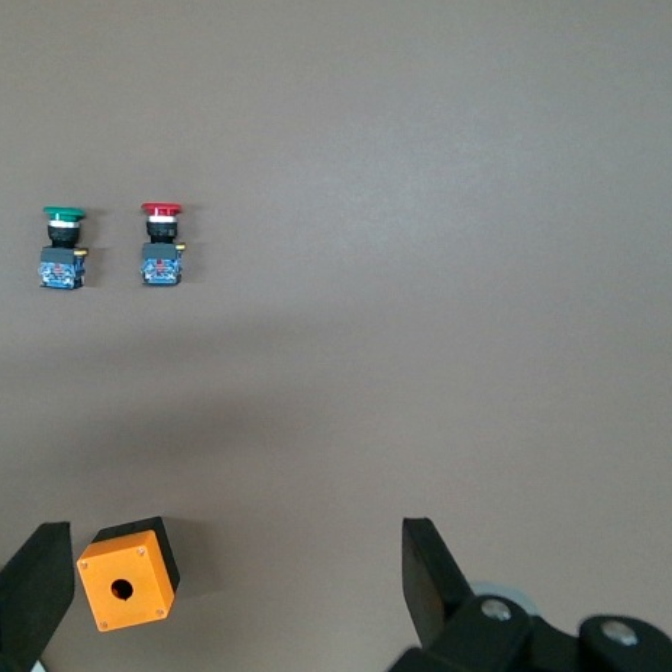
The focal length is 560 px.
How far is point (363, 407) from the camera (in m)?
0.57
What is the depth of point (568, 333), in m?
0.55
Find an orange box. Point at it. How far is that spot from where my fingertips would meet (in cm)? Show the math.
Where the fingertips would meet: at (237, 530), depth ≈ 16.4 cm
Orange box: at (128, 569), depth ≈ 54.1 cm
Ahead = object depth - fingertip depth = 54.1 - 16.4 = 37.7 cm
Right of the fingertips ≈ -13.1 cm
Down from the fingertips ≈ 17.6 cm
Distance = √(ahead² + right² + down²) = √(37.7² + (-13.1)² + 17.6²) = 43.6 cm
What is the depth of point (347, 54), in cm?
52.7
